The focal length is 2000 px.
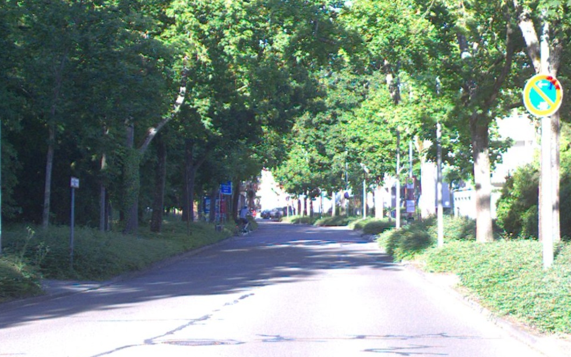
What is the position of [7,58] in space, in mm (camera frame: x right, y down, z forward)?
(-6567, -2799, 47386)

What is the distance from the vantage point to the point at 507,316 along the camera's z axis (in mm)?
28137

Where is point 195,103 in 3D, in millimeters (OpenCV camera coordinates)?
(-3083, -2547, 68515)

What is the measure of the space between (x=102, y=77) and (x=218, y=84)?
2098 centimetres

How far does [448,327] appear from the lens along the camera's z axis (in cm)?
2559

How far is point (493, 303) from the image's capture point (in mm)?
30960

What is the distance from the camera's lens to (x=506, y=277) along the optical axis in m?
30.7

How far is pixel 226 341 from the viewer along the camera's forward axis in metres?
22.4

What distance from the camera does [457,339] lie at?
23.5 m

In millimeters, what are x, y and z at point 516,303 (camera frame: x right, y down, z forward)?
(3286, 1758, 28291)

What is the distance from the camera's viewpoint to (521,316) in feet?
87.6

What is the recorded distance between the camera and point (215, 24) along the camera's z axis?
212 ft

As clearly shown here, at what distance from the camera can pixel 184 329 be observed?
2464 cm
